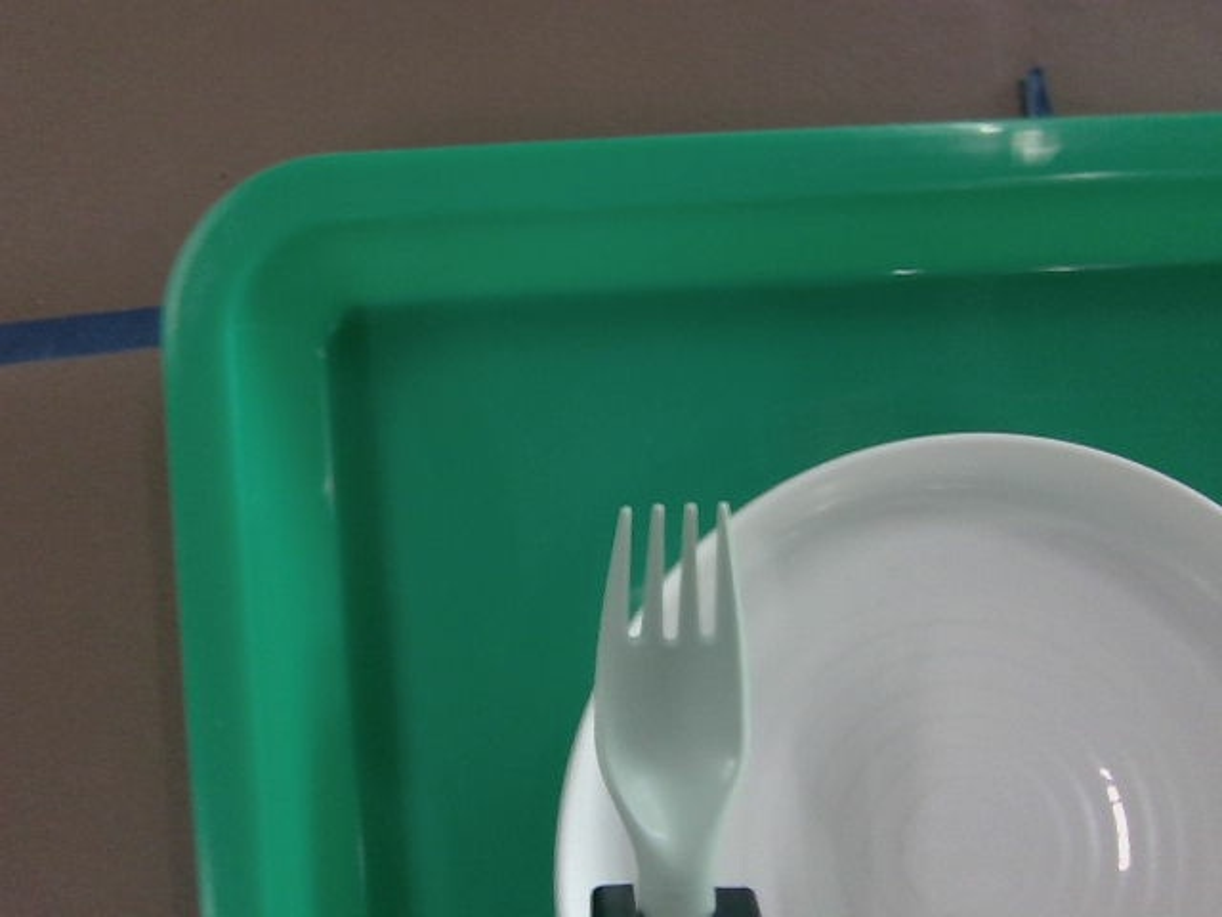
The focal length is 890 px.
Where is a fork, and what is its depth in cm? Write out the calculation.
Pixel: (669, 709)
Opposite edges: (595, 716), (744, 706)
Span in pixels = sqrt((744 - 595)**2 + (716 - 706)**2) = 149 px
True span ~ 2.5 cm
Depth = focal length * true span / span in pixels = 890 * 2.5 / 149 = 14.9 cm
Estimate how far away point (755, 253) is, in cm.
20.5
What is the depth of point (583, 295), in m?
0.21
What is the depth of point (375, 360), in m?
0.21
